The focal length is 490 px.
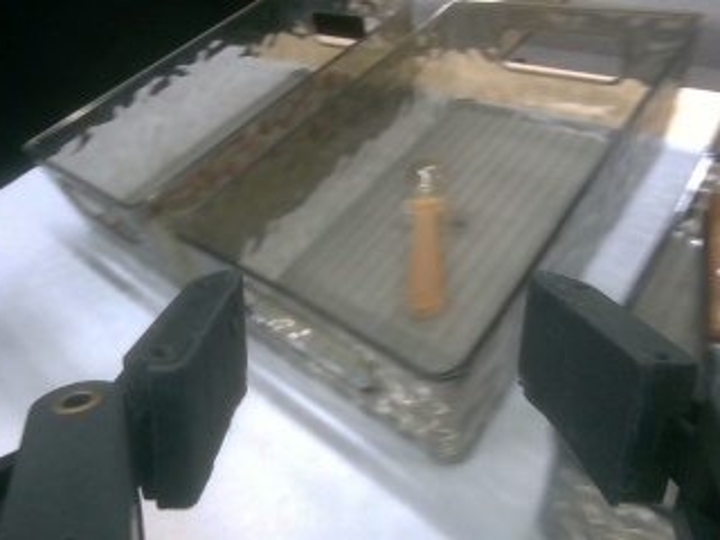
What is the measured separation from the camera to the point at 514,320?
180 mm

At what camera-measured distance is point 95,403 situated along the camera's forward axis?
0.207ft

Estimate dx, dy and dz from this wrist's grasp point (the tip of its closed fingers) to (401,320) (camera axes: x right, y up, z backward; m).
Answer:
(0.018, -0.021, -0.151)

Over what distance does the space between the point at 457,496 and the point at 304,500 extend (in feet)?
0.213

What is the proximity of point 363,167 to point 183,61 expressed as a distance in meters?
0.189

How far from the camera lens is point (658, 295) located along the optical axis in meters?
0.244

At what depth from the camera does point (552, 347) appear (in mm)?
88

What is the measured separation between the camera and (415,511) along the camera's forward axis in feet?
0.657

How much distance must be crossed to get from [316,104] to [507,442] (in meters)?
0.228

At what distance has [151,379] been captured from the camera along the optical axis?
6.3cm

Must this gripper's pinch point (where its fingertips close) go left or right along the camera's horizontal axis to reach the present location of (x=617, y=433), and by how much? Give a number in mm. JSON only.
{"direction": "right", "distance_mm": 33}

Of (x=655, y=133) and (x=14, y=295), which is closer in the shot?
(x=655, y=133)

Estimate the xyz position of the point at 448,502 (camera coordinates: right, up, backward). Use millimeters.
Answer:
(36, -95, -200)

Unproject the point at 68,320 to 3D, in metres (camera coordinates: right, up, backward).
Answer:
(-0.192, -0.033, -0.313)

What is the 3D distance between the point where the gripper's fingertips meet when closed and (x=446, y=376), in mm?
53

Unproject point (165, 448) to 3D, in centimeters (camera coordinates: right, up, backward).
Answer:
(-2.7, -2.5, -6.6)

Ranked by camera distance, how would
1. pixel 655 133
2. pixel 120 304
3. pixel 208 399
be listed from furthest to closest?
pixel 120 304, pixel 655 133, pixel 208 399

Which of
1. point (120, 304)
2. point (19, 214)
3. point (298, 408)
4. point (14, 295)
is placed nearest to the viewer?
point (298, 408)

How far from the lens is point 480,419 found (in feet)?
0.665

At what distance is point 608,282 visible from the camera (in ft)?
0.840

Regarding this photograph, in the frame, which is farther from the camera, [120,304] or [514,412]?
[120,304]

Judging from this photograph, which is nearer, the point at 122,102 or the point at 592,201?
the point at 592,201

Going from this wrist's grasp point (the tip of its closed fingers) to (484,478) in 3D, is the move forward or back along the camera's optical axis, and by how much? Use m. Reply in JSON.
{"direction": "forward", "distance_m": 0.091}

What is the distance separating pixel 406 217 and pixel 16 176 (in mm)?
442

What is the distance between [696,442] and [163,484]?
2.81 inches

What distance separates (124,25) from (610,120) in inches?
19.20

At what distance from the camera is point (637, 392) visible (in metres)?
0.068
